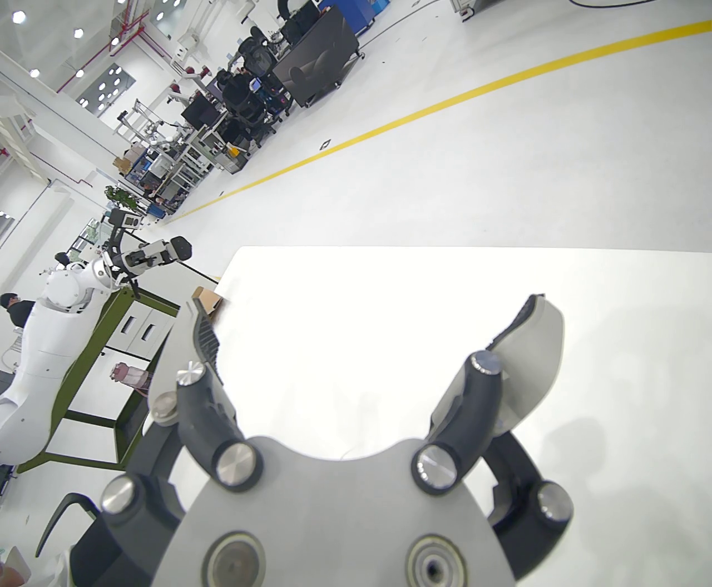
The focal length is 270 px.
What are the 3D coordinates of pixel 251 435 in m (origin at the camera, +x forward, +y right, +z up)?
(0.426, -0.167, -0.266)

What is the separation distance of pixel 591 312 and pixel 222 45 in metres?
6.87

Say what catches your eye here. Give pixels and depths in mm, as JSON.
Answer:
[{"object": "green-framed bench", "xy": [133, 327], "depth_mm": 1402}]

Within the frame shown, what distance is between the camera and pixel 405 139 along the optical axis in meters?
1.79

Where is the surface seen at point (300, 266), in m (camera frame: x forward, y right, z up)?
(0.577, -0.111, 0.021)

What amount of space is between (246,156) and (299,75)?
1.48m

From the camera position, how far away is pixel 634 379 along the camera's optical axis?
19.0 centimetres

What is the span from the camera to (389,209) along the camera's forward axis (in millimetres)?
1512

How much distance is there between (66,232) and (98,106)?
103.47 inches

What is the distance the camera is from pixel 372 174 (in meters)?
1.81

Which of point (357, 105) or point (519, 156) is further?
point (357, 105)

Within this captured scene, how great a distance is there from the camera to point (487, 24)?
1.94 metres

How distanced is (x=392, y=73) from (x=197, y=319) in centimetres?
319.3

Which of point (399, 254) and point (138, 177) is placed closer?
point (399, 254)

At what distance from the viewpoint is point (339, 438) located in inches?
12.97

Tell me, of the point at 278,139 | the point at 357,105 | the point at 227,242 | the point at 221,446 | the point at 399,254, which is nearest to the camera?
the point at 221,446

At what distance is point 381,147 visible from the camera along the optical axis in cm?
193.4

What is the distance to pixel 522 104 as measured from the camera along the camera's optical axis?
1.29 m
